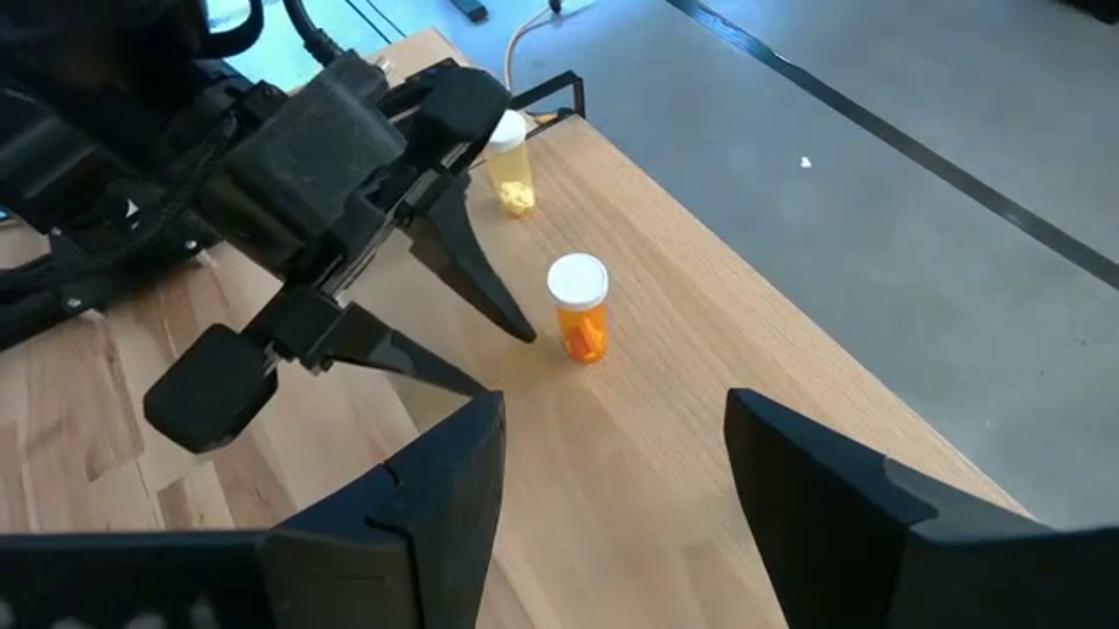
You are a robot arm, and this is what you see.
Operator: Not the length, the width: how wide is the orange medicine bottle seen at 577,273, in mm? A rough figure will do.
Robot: 22
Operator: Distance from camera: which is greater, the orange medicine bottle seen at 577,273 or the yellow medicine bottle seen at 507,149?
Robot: yellow medicine bottle
